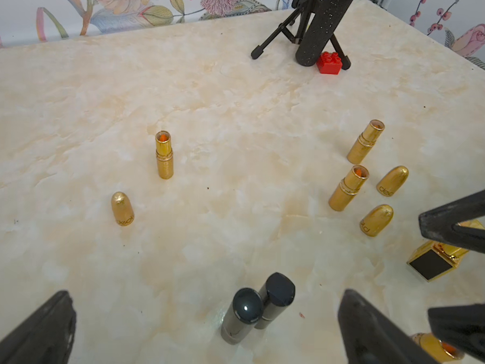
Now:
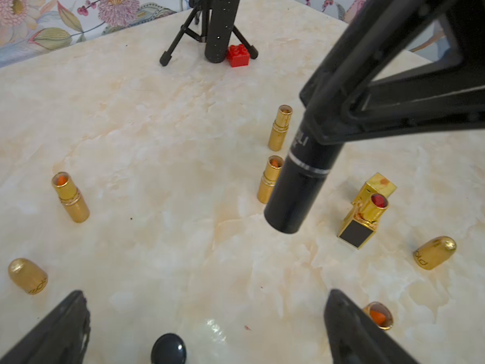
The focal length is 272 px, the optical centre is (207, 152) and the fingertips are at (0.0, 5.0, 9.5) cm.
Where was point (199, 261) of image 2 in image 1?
[264, 242]
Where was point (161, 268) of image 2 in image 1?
[229, 238]
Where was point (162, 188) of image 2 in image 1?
[239, 169]
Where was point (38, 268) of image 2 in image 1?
[130, 205]
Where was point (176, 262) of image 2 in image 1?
[243, 237]
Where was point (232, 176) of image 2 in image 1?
[305, 176]
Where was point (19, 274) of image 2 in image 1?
[119, 205]
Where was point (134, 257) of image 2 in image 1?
[206, 221]
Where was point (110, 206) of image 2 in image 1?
[190, 172]
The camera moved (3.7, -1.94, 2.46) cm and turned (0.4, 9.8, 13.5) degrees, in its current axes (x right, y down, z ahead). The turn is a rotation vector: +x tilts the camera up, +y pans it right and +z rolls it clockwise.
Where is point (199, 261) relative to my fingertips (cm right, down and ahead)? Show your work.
Match in image 1: (264, 242)
Lens distortion: small
With the camera's turn undone = (264, 242) rotated by (-0.4, -9.8, -13.5) degrees = (236, 232)
Disparity in x = 236 - 199 = 37 px
Pixels from centre = 236 - 207 = 29 px
Depth = (focal length * move right - pixels from centre * move ahead) / disparity = (272 * 3.7 - 29 * 2.46) / 37 = (1006.4 - 71.34) / 37 = 935.06 / 37 = 25.3 cm
Right of the camera: about -0.8 cm
Down from the camera: about 9.5 cm
Offset = (right, down, depth) - fingertips = (-0.8, 9.5, 25.3) - (0.0, 5.0, 9.5) = (-0.8, 4.5, 15.8) cm
Between the fingers? no
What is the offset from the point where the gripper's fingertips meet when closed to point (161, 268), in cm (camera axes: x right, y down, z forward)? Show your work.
Match in image 1: (229, 238)
Lens distortion: small
With the camera's turn undone = (229, 238) rotated by (-0.4, -9.8, -13.5) degrees = (202, 238)
Disparity in x = 202 - 161 = 41 px
Pixels from centre = 202 - 207 = -5 px
Depth = (focal length * move right - pixels from centre * move ahead) / disparity = (272 * 3.7 - (-5) * 2.46) / 41 = (1006.4 - (-12.3)) / 41 = 1018.7 / 41 = 24.8 cm
Right of the camera: about -4.2 cm
Down from the camera: about 9.9 cm
Offset = (right, down, depth) - fingertips = (-4.2, 9.9, 24.8) - (0.0, 5.0, 9.5) = (-4.2, 4.9, 15.3) cm
Between the fingers? no
